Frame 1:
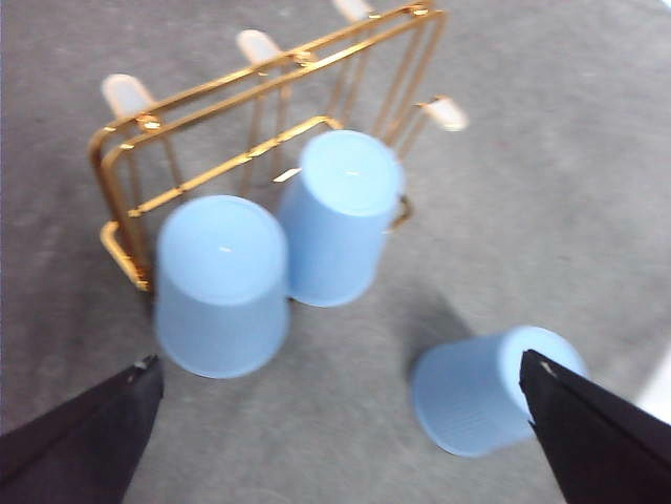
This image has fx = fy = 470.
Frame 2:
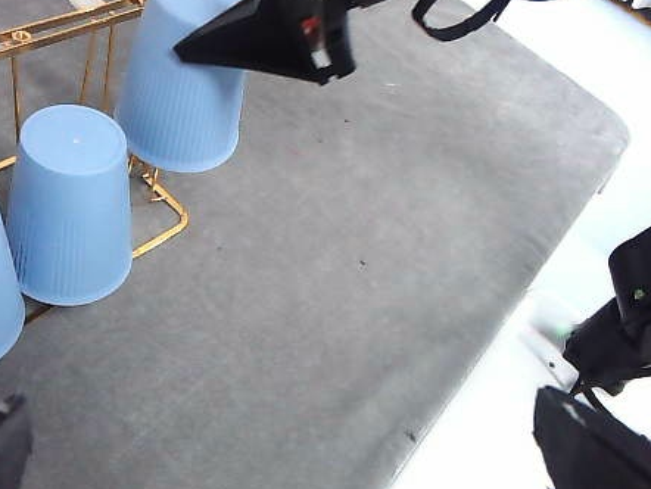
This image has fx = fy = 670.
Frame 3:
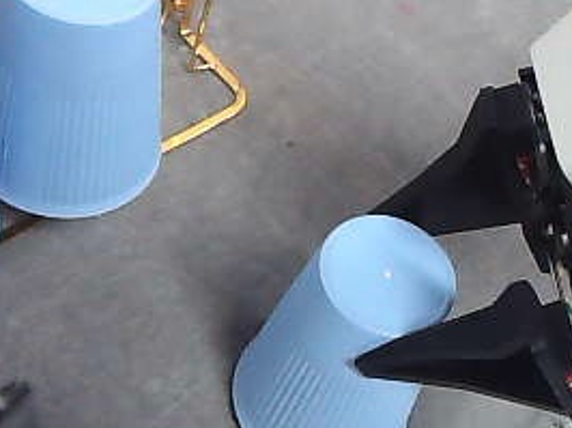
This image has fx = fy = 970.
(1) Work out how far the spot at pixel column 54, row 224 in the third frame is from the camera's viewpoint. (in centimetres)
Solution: 48.9 cm.
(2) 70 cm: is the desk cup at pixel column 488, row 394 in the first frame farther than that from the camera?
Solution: No.
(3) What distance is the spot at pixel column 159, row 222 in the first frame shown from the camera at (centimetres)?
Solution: 38.0 cm.
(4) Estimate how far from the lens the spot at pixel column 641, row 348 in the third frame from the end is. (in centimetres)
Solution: 44.3 cm.
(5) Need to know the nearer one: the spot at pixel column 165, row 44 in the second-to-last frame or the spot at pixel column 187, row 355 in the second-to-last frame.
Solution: The spot at pixel column 165, row 44 in the second-to-last frame.
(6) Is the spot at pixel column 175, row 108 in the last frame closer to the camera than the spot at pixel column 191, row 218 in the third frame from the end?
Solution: No.
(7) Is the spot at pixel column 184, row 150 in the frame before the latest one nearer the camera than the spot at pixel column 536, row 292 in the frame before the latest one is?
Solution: Yes.
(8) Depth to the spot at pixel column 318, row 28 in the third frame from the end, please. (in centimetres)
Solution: 52.2 cm.
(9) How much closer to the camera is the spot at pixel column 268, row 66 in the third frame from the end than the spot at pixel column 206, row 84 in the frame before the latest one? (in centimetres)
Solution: 14.2 cm.
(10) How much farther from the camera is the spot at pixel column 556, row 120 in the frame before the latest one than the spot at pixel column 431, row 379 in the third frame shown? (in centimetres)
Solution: 51.7 cm.
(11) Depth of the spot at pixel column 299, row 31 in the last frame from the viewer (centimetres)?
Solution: 60.6 cm.
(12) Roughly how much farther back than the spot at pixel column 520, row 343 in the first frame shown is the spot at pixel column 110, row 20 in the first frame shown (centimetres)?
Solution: 16.8 cm.
